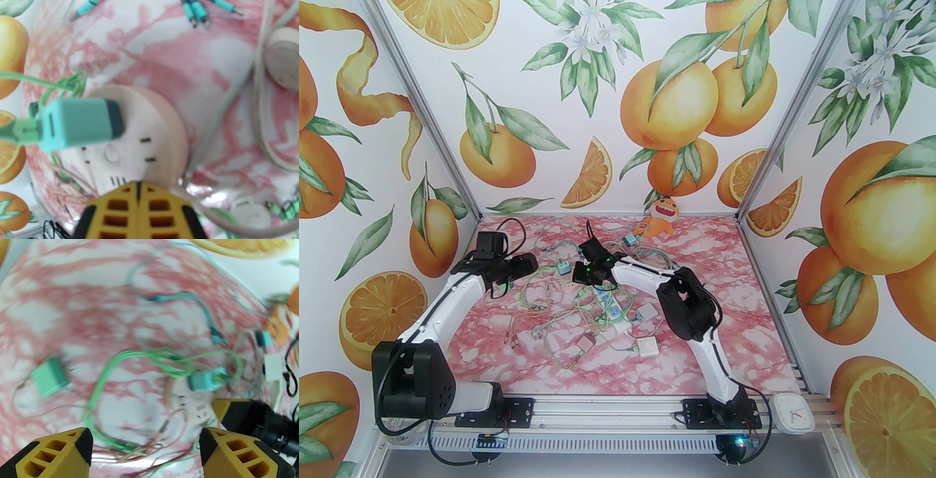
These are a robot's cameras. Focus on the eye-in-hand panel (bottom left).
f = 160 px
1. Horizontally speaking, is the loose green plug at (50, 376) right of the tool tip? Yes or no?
no
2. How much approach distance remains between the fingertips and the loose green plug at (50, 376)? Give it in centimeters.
8.8 cm in the pointing direction.
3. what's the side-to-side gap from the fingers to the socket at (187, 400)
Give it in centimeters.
Estimate: 7.4 cm to the right.
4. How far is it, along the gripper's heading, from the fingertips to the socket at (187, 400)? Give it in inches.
4.4 in from the fingertips.
